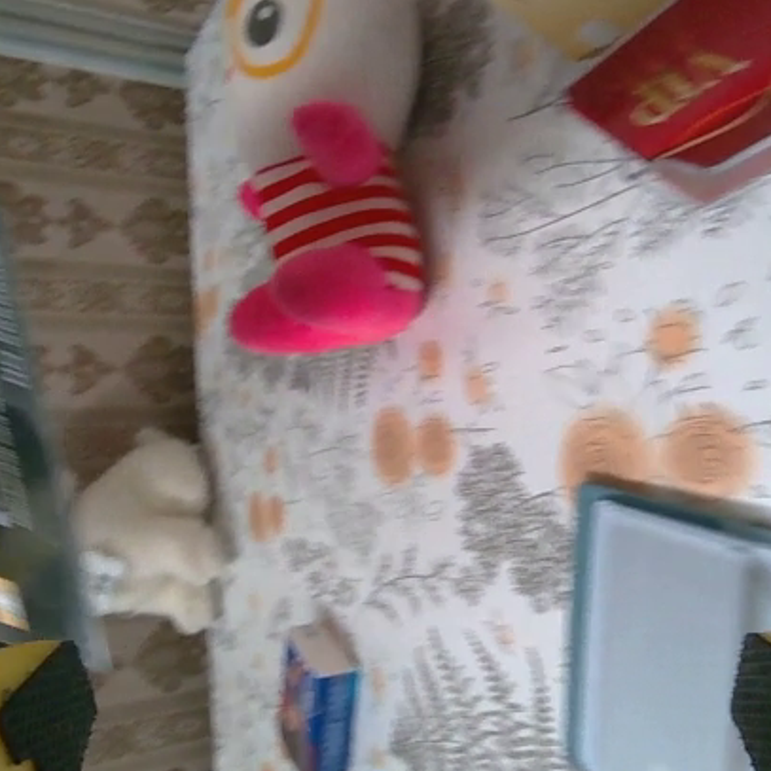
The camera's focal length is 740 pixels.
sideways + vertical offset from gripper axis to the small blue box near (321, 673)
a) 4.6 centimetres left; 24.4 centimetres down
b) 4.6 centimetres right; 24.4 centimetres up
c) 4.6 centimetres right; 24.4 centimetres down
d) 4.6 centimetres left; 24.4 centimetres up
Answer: a) 4.6 centimetres left; 24.4 centimetres down
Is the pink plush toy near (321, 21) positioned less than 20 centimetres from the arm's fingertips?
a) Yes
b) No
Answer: b) No
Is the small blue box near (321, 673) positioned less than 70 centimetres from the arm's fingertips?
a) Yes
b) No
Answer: a) Yes
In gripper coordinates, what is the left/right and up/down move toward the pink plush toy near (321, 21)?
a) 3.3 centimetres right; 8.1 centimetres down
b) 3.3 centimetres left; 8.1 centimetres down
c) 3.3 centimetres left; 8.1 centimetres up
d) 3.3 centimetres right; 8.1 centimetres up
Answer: c) 3.3 centimetres left; 8.1 centimetres up
